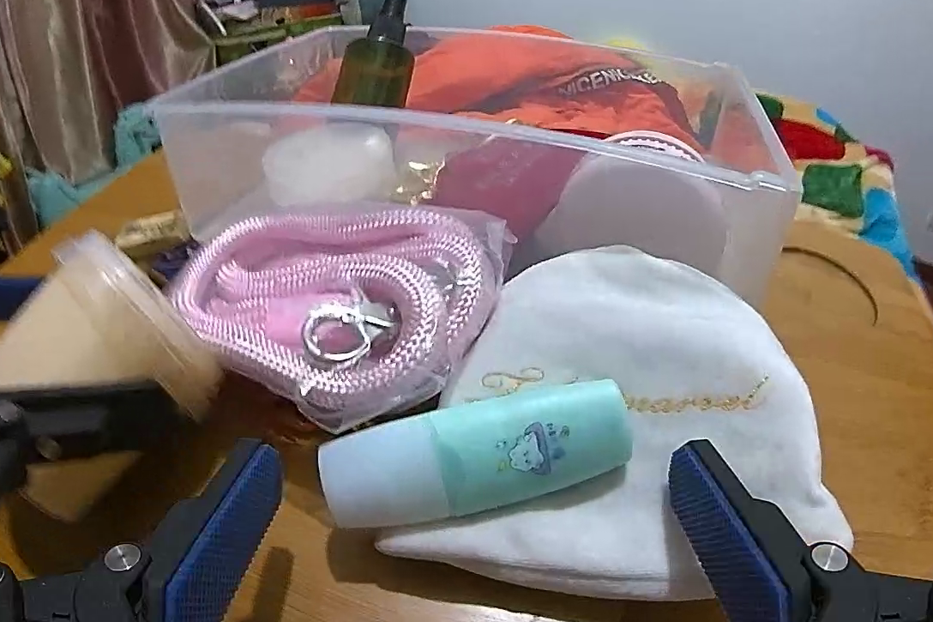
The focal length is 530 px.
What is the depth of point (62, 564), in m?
0.109
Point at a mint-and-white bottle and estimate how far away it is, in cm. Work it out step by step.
Position in the image: (482, 458)
Opposite edges: (464, 403), (490, 512)
Apparent span = sqrt((490 - 464)**2 + (512 - 403)**2) = 112 px
True span ~ 2.6 cm
Depth = focal length * true span / apparent span = 530 * 2.6 / 112 = 12.3 cm
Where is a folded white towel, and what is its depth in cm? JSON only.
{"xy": [653, 321], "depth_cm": 13.2}
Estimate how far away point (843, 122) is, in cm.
138.9
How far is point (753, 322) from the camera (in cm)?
12.9
